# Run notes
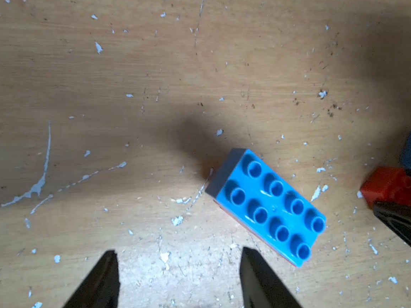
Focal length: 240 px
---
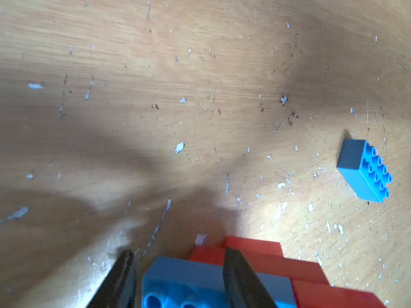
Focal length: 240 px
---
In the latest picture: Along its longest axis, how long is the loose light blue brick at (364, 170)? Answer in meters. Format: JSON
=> {"value_m": 0.071}
